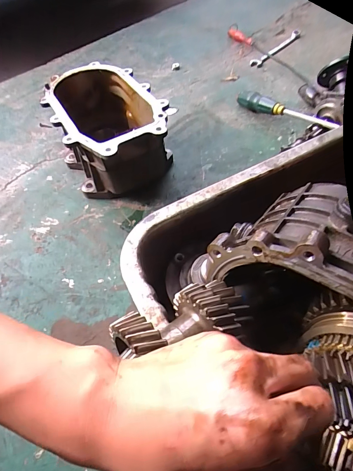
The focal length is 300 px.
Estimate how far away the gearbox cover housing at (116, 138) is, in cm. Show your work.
Edges: (98, 61), (98, 198)
Real size across the line of sight ~ 25.1 cm
Apparent size = 198 - 61 = 137 px
Distance = focal length * real size / apparent size = 300 * 25.1 / 137 = 55.0 cm
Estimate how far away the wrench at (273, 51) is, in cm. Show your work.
Edges: (251, 67), (300, 33)
Real size across the line of sight ~ 16.8 cm
Apparent size = sqrt((300 - 251)**2 + (67 - 33)**2) = 60 px
Distance = focal length * real size / apparent size = 300 * 16.8 / 60 = 84.0 cm
